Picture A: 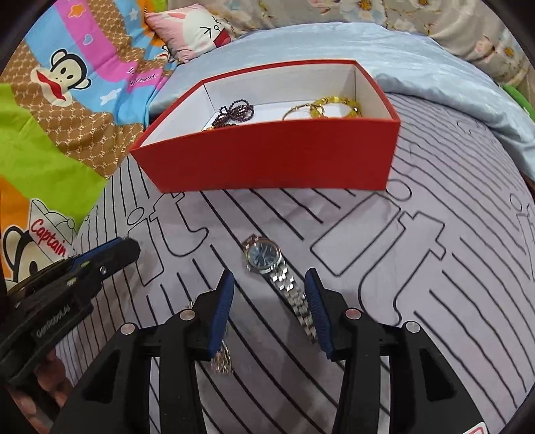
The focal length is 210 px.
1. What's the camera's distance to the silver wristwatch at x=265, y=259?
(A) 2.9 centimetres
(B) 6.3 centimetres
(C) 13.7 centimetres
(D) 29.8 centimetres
C
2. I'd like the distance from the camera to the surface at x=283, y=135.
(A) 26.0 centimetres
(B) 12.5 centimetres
B
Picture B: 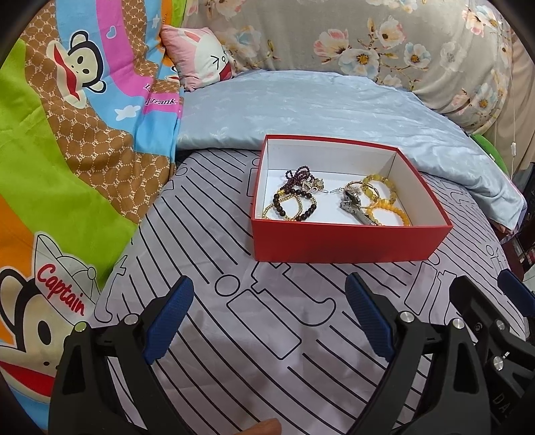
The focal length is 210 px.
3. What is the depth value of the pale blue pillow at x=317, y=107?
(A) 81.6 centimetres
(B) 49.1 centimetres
B
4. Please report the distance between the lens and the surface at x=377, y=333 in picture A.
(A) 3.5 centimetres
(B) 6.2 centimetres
B
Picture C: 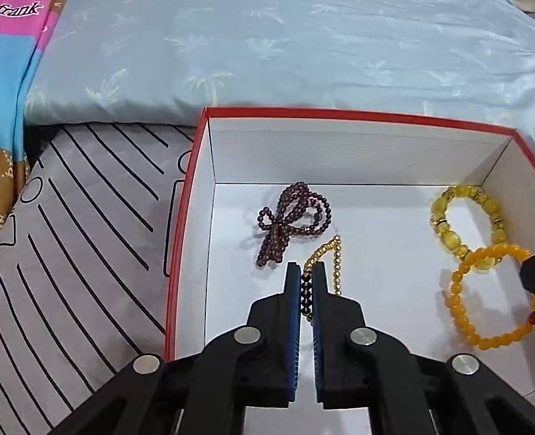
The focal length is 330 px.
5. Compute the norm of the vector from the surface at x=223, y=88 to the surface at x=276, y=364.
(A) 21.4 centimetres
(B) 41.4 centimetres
A
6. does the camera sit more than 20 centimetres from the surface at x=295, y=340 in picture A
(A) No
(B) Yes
A
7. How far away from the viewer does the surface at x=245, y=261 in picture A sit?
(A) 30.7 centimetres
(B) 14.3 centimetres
B
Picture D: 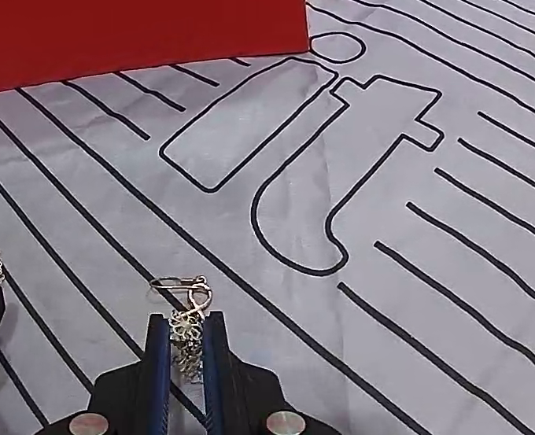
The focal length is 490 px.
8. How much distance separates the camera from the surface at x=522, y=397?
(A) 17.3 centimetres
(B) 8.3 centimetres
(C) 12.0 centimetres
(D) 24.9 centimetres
C
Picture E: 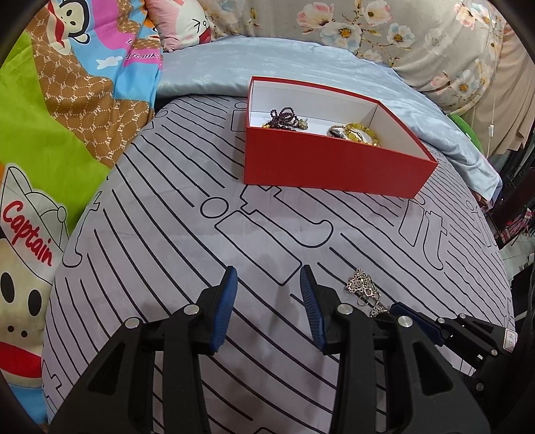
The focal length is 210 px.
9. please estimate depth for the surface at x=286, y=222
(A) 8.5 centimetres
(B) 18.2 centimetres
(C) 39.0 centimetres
B
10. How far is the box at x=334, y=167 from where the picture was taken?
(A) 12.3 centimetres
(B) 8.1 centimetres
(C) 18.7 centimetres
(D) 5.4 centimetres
C
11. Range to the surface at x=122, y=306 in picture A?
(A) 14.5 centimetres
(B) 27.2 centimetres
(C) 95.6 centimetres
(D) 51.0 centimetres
A
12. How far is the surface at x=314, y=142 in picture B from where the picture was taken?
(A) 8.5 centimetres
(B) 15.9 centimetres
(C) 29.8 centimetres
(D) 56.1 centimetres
C
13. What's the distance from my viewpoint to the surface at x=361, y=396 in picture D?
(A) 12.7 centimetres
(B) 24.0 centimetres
A
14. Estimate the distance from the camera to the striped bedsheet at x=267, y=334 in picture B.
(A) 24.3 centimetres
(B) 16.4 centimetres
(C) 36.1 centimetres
B
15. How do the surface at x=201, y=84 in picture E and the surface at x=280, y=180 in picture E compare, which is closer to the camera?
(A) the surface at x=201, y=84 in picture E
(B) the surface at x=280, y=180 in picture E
B
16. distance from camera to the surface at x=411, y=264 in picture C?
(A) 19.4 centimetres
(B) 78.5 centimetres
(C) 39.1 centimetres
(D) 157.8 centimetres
A
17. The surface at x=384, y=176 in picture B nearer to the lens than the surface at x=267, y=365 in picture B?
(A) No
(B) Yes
A
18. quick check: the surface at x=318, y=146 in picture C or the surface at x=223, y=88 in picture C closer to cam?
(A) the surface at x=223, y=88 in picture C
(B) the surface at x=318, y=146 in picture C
B
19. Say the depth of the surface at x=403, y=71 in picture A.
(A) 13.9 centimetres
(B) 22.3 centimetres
B
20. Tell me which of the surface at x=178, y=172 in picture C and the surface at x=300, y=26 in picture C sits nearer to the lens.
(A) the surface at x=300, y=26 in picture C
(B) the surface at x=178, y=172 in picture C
B
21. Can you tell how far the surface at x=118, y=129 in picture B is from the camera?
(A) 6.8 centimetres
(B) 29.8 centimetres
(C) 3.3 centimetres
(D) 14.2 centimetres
B
